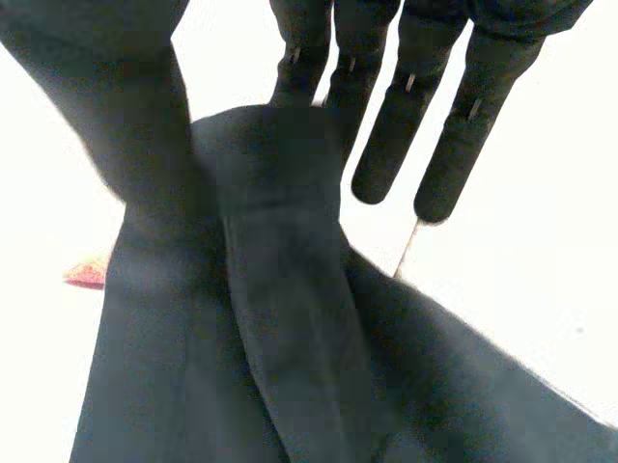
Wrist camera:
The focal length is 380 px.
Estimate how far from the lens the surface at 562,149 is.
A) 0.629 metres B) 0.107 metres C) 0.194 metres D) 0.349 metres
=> A) 0.629 metres
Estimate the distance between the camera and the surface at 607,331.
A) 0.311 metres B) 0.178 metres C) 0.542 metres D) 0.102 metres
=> C) 0.542 metres
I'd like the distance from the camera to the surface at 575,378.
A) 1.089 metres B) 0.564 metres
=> B) 0.564 metres
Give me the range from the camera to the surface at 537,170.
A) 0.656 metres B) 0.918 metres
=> A) 0.656 metres
